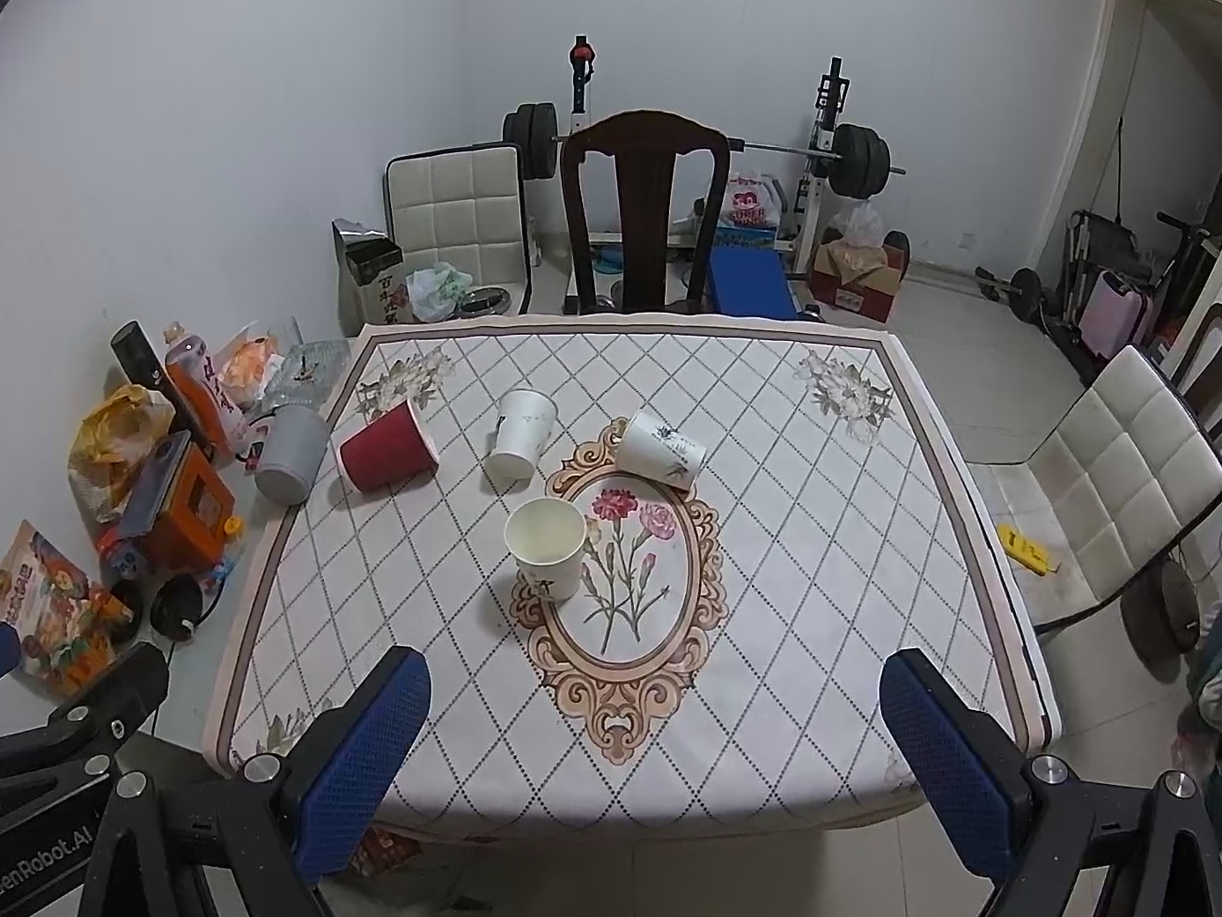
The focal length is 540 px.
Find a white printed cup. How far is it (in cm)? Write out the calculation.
Pixel: (660, 451)
Edge pixels: (622, 436), (703, 463)
Size in the image = √((703 − 622)² + (463 − 436)²) = 85 px
Physical size ≈ 9.3 cm
Depth = focal length × physical size ÷ size in the image = 540 × 9.3 ÷ 85 = 59.1 cm
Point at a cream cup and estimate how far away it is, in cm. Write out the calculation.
Pixel: (546, 546)
Edge pixels: (538, 594), (549, 497)
Size in the image = √((549 − 538)² + (594 − 497)²) = 98 px
Physical size ≈ 9.3 cm
Depth = focal length × physical size ÷ size in the image = 540 × 9.3 ÷ 98 = 51.2 cm
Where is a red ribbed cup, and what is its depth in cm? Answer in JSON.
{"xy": [387, 455], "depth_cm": 57.1}
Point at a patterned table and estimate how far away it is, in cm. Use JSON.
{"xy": [835, 603], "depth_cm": 54.2}
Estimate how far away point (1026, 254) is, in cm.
242.6
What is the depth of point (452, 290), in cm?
133.4
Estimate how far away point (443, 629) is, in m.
0.506
